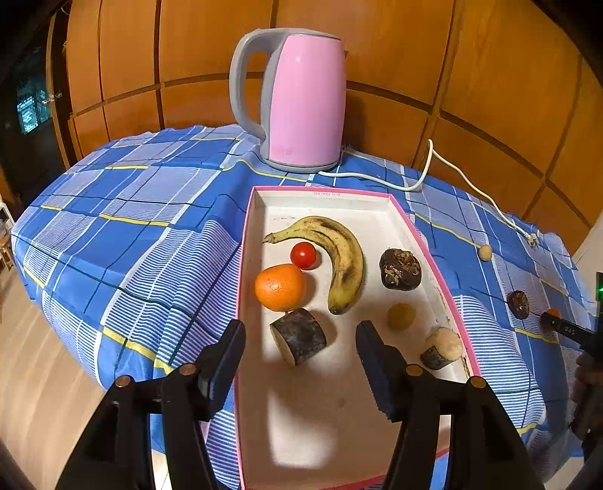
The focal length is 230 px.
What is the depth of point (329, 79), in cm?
25.9
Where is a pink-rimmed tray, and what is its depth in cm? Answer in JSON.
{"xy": [311, 426], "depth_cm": 13.3}
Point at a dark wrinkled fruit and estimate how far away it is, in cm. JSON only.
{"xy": [400, 267], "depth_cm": 20.7}
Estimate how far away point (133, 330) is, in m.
0.16
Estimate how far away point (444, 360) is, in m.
0.15
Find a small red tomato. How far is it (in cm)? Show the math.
Pixel: (304, 252)
Edge pixels: (293, 247), (315, 263)
Apparent size = √((315 − 293)² + (263 − 247)²) = 27 px
True size ≈ 2.5 cm
Depth = focal length × true size / apparent size = 230 × 2.5 / 27 = 21.3 cm
